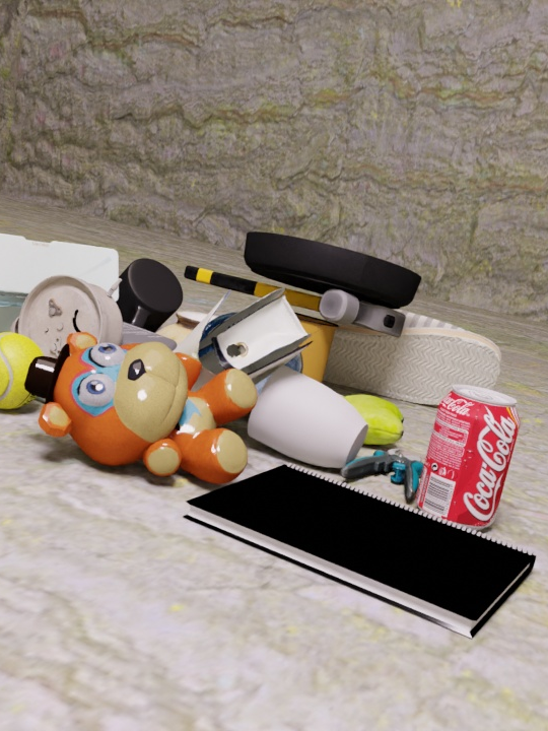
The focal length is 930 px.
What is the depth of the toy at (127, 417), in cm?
71.3
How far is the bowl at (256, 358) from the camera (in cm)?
96.7
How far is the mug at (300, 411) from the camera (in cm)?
83.5
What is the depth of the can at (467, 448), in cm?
73.9
